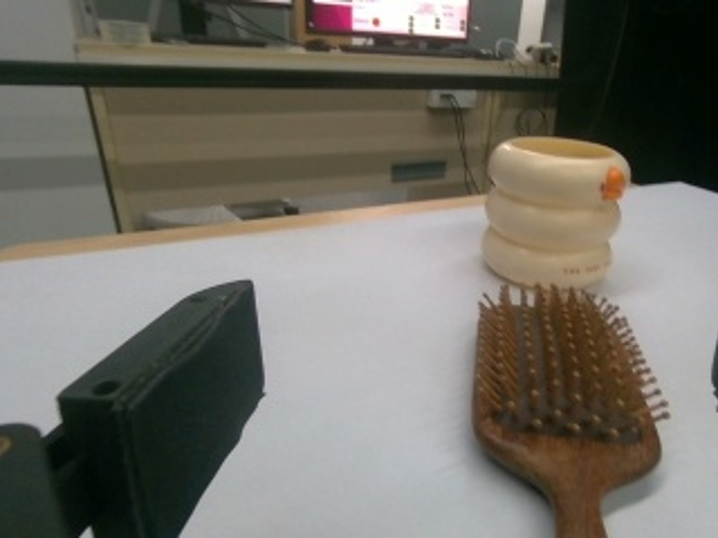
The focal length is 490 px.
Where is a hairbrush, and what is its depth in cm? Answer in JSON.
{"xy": [564, 393], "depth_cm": 21.4}
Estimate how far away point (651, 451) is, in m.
0.198
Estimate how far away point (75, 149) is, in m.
1.153
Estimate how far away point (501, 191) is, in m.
0.355
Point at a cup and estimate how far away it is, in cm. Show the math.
Position in the image: (553, 211)
Opposite edges: (485, 207), (619, 217)
Apparent span = √((619 - 485)² + (217 - 207)²) = 134 px
Real span ≈ 9.6 cm
Distance from the camera = focal length × real span / apparent span = 490 × 9.6 / 134 = 35.1 cm
